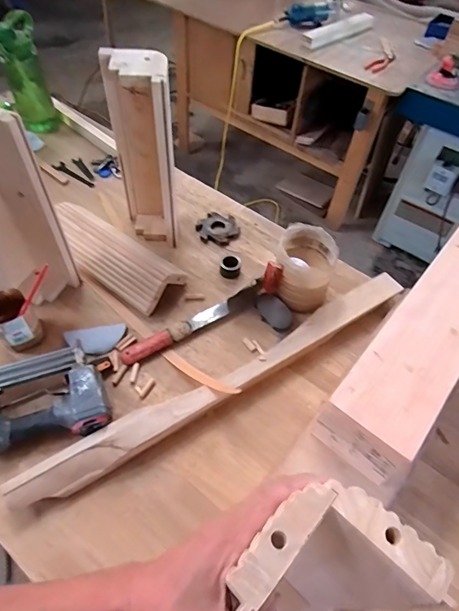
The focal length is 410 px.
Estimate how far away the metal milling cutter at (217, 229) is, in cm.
99.7
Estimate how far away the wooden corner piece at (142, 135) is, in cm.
82.7
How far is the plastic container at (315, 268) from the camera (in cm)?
84.5
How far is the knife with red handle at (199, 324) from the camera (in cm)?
83.0
